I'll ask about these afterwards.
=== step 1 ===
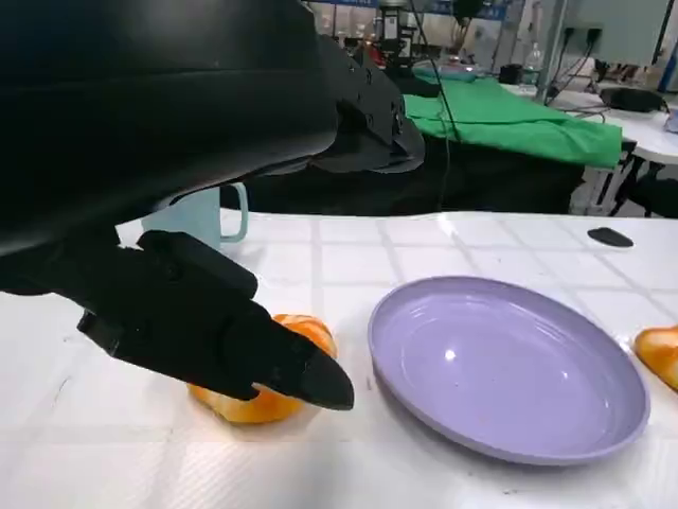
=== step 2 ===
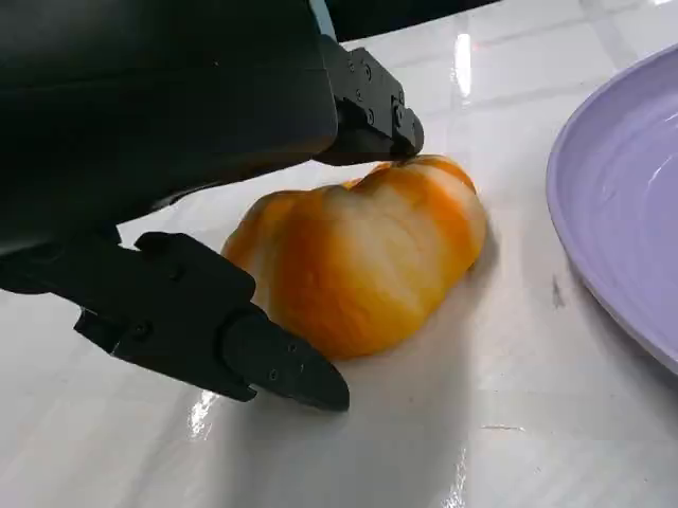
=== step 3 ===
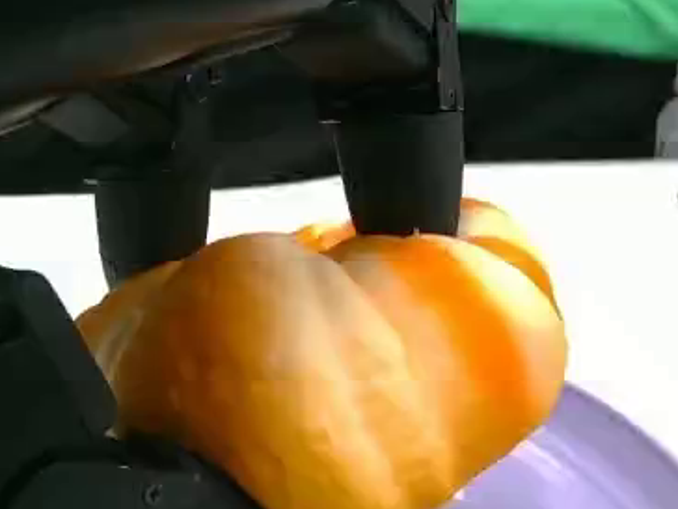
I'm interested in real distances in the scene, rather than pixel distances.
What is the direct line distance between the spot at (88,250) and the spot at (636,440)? ~284 mm
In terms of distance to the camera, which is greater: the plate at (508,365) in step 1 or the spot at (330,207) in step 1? the spot at (330,207) in step 1
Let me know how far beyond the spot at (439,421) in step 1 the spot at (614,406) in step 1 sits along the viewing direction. ~40 mm
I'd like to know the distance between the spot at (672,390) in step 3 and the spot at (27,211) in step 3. ~357 mm
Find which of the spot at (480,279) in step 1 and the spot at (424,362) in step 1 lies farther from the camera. the spot at (480,279) in step 1
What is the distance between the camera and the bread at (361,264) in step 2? ~128 mm
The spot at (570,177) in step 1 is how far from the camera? ~799 mm
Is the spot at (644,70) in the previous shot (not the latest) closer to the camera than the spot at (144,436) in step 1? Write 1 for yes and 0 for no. 1
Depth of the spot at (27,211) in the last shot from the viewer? ~434 mm
